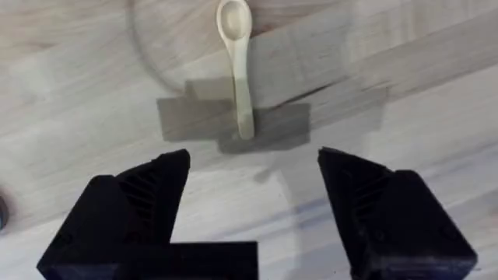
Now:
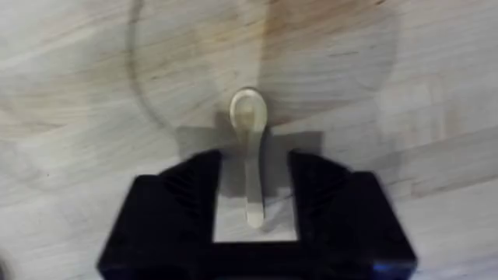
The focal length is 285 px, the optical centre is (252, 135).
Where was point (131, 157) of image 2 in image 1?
[124, 75]
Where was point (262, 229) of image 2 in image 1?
[254, 143]
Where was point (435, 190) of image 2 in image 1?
[408, 92]
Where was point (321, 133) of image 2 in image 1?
[303, 40]
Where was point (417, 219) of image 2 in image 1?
[393, 123]
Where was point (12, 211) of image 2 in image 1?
[11, 140]
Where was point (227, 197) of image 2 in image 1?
[219, 111]
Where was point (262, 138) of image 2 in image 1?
[249, 48]
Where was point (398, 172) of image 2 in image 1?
[374, 75]
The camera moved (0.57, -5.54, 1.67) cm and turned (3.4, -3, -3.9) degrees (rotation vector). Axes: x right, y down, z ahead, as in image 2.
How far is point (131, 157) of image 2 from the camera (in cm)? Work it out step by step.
In image 1: (124, 75)
Lens distortion: small
Corrected for the turn = (124, 75) rotated by (-3.4, 3, 3.9) degrees = (146, 86)
Parallax in y = 86 - 157 = -71 px
Pixels from centre = 86 - 135 = -49 px
Depth = (focal length * move down - pixels from centre * move ahead) / parallax = (285 * (-5.54) - (-49) * 1.67) / (-71) = (-1578.9 - (-81.83)) / (-71) = -1497.07 / (-71) = 21.1 cm
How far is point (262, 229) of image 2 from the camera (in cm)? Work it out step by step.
In image 1: (254, 143)
Lens distortion: small
Corrected for the turn = (254, 143) rotated by (-3.4, 3, 3.9) degrees = (268, 161)
Parallax in y = 161 - 229 = -68 px
Pixels from centre = 161 - 135 = 26 px
Depth = (focal length * move down - pixels from centre * move ahead) / parallax = (285 * (-5.54) - 26 * 1.67) / (-68) = (-1578.9 - 43.42) / (-68) = -1622.32 / (-68) = 23.9 cm
